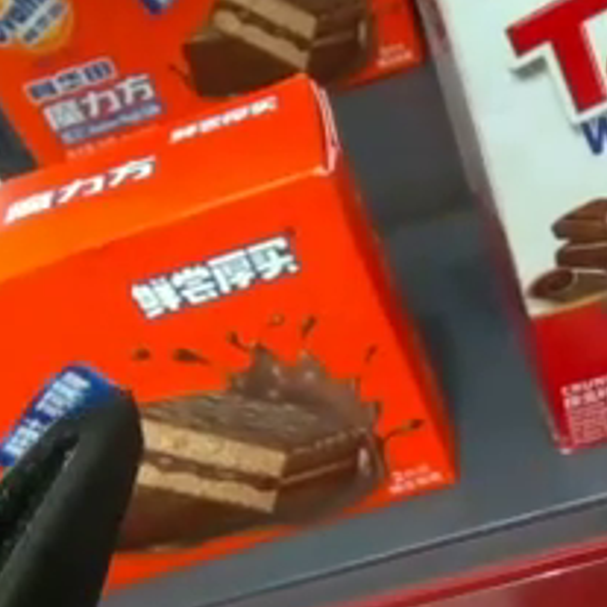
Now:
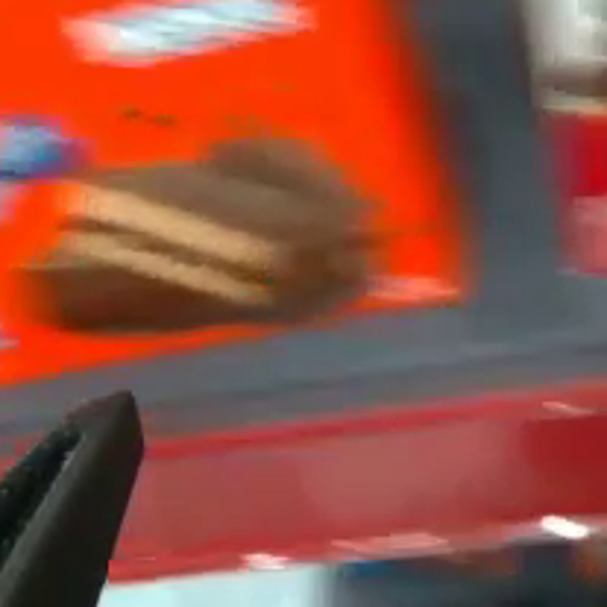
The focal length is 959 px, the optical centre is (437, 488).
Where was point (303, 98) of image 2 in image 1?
[308, 328]
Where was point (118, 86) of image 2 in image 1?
[157, 335]
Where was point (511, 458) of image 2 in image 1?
out of view
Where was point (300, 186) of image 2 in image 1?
[309, 401]
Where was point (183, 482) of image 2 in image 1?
out of view
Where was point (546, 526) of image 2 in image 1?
out of view
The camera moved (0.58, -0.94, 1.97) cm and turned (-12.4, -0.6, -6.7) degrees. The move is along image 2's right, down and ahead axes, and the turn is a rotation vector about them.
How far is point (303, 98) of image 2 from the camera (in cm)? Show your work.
In image 1: (308, 328)
Lens distortion: small
With the camera's turn undone = (308, 328) rotated by (12.4, 0.6, 6.7) degrees = (344, 89)
Parallax in x = 344 - 303 = 41 px
Pixels from centre = 344 - 437 = -93 px
Depth = (focal length * move right - pixels from centre * move ahead) / parallax = (959 * 0.58 - (-93) * 1.97) / 41 = (556.22 - (-183.21)) / 41 = 739.43 / 41 = 18.0 cm
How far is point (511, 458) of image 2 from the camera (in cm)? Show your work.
In image 1: out of view, so can't triangulate
Depth ~ 21.8 cm
